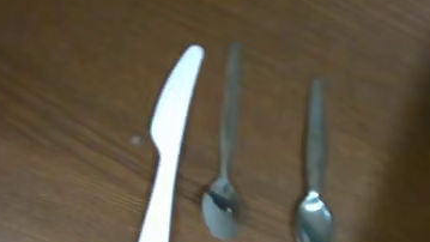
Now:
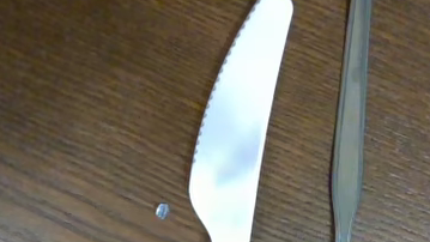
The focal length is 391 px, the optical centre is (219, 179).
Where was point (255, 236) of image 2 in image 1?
[181, 157]
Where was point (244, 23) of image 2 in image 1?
[181, 58]
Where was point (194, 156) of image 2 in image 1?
[154, 116]
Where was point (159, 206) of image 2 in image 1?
[134, 138]
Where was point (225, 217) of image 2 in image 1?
[167, 146]
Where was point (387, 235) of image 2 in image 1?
[246, 162]
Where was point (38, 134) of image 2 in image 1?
[80, 99]
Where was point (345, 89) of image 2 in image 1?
[226, 91]
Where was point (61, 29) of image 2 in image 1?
[98, 53]
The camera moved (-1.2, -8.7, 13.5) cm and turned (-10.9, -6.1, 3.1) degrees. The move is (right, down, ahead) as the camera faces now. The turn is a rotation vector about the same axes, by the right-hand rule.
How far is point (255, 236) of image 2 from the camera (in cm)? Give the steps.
In image 1: (181, 157)
Lens distortion: small
With the camera's turn undone = (181, 157) rotated by (10.9, 6.1, -3.1) degrees = (219, 82)
Shift in y = 82 - 236 = -154 px
Pixels from centre = 82 - 179 = -97 px
Depth = (focal length * move down - pixels from centre * move ahead) / shift = (391 * (-8.7) - (-97) * 13.5) / (-154) = (-3401.7 - (-1309.5)) / (-154) = -2092.2 / (-154) = 13.6 cm
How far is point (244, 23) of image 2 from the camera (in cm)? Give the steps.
In image 1: (181, 58)
Lens distortion: small
With the camera's turn undone = (181, 58) rotated by (10.9, 6.1, -3.1) degrees = (212, -27)
Shift in y = -27 - 23 = -50 px
Pixels from centre = -27 - 179 = -206 px
Depth = (focal length * move down - pixels from centre * move ahead) / shift = (391 * (-8.7) - (-206) * 13.5) / (-50) = (-3401.7 - (-2781)) / (-50) = -620.7 / (-50) = 12.4 cm
